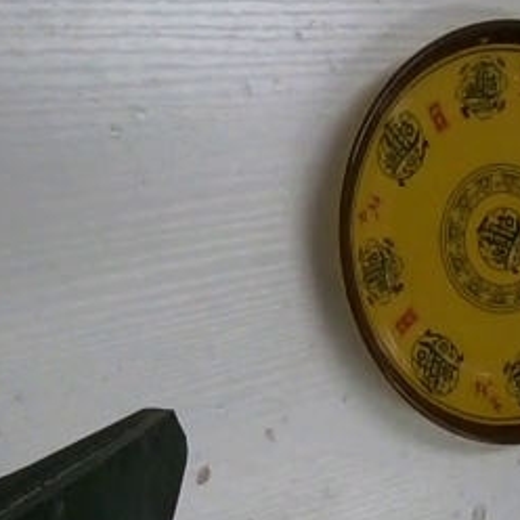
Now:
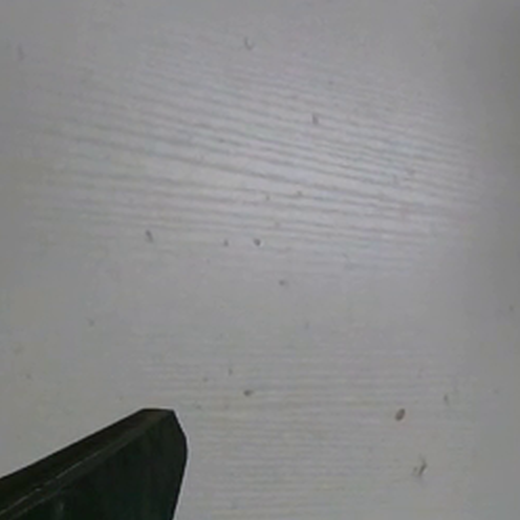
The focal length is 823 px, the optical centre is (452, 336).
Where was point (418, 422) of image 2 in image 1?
[233, 472]
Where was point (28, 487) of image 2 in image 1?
on the gripper
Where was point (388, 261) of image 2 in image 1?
[134, 255]
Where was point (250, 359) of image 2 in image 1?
out of view
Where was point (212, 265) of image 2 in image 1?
out of view
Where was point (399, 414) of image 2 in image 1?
[201, 470]
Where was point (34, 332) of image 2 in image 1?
out of view
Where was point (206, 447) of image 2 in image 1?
out of view
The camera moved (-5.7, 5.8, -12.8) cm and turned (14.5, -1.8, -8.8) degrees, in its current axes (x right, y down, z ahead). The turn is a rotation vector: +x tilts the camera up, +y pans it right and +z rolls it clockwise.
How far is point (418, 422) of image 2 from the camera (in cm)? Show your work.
Same point in image 1: (233, 472)
Lens distortion: small
With the camera's turn undone = (233, 472) rotated by (-14.5, 1.8, 8.8) degrees = (210, 660)
Parallax in y = 660 - 422 = 238 px
Pixels from centre = 660 - 336 = 324 px
Depth = (focal length × move down - pixels from centre × move ahead) / parallax = (823 × 5.8 - 324 × (-12.8)) / 238 = (4773.4 - (-4147.2)) / 238 = 8920.6 / 238 = 37.5 cm
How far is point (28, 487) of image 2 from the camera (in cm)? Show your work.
Same point in image 1: it moves with the camera, so can't triangulate
Depth by eye ≈ 10.3 cm
